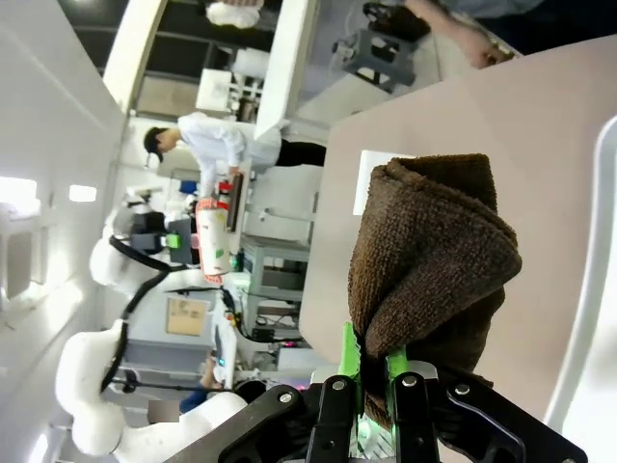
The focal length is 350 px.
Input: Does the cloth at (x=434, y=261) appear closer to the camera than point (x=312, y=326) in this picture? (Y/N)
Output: Y
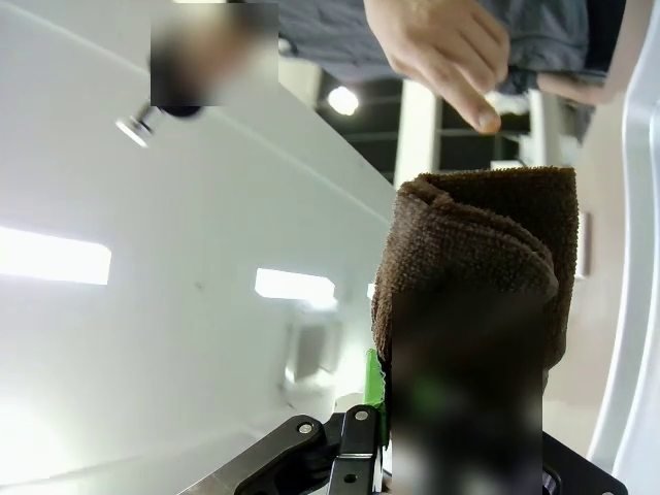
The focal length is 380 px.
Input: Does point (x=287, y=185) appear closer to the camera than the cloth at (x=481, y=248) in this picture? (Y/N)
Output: N
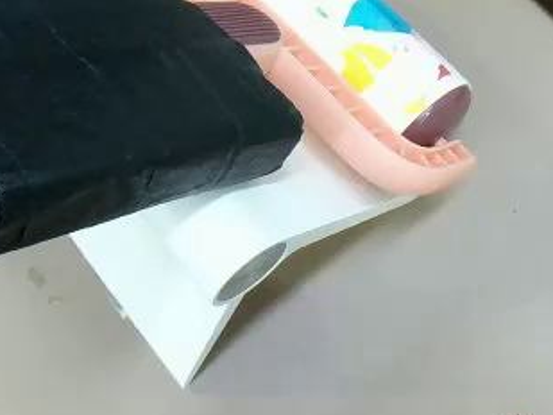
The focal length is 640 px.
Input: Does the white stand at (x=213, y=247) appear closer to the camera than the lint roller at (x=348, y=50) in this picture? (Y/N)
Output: Y
